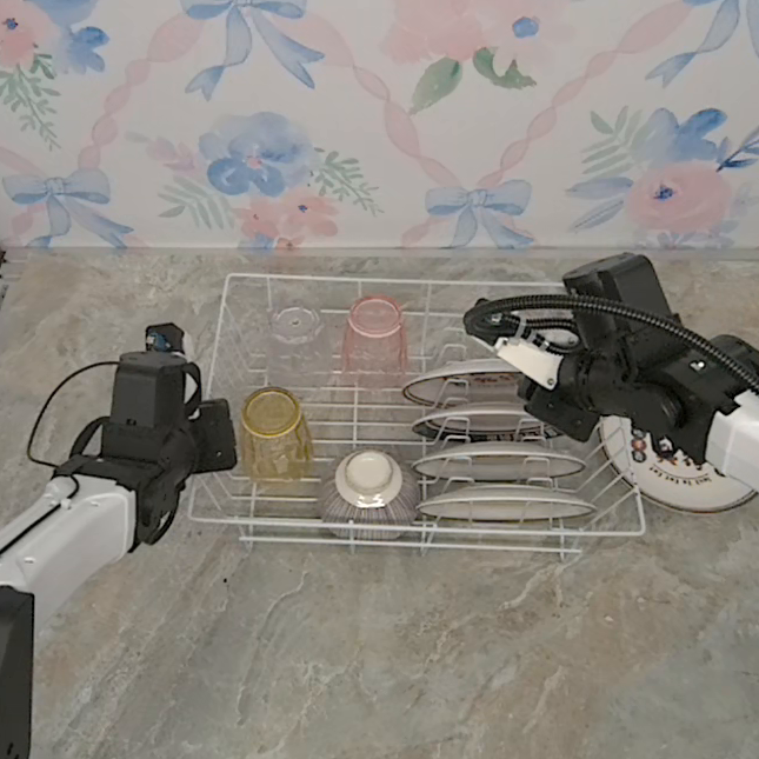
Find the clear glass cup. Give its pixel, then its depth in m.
(298, 321), 1.018 m
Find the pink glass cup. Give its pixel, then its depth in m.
(379, 353), 1.018 m
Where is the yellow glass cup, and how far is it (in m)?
(279, 438), 0.917 m
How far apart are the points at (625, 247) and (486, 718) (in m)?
0.71
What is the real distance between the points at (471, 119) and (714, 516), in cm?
55.2
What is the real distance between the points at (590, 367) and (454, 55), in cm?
48.3
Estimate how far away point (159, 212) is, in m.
1.22
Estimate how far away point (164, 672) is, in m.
0.87
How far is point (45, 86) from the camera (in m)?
1.06
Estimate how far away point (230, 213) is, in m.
1.22
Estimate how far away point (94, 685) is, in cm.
86.1
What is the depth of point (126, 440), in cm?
72.0
